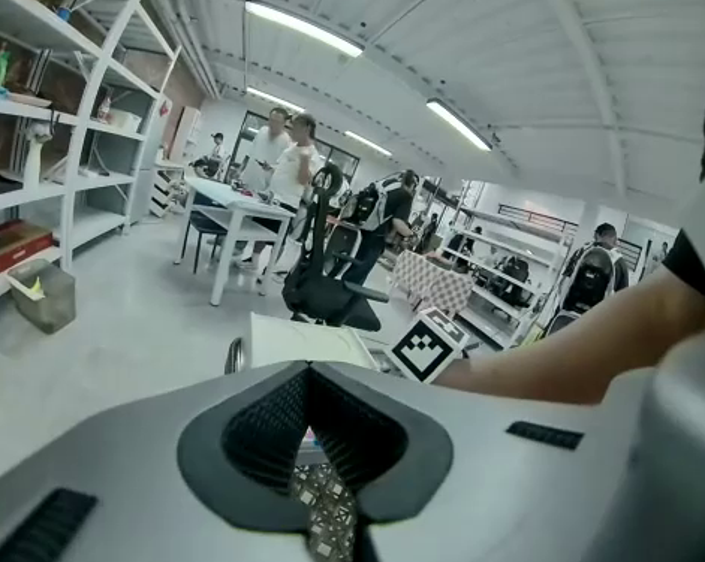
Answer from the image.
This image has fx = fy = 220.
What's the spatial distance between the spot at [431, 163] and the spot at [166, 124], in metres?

Roughly 5.560 metres.

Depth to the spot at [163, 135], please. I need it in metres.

The camera is 2.497 metres from the spot at [163, 135].

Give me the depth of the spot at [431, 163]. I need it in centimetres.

I'd estimate 481.9 centimetres.

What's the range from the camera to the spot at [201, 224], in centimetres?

Close to 158.9 centimetres.

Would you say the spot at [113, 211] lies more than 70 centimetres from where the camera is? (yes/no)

yes

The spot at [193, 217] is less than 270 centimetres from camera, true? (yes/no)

yes

